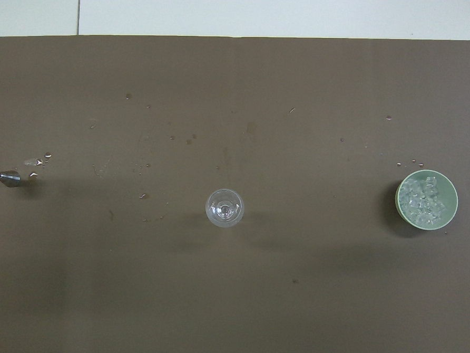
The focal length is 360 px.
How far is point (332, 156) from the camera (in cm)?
87.0
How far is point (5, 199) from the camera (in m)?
0.853
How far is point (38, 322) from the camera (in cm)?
81.4
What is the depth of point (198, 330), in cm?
81.8
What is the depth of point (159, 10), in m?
0.913
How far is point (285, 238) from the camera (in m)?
0.844
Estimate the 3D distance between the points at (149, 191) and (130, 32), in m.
0.404
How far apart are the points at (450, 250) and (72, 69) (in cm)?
100.5
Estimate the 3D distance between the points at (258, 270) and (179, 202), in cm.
24.3
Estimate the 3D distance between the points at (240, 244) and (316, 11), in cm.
61.4
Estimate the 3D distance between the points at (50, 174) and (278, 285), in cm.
59.8
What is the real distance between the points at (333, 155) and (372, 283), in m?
0.310
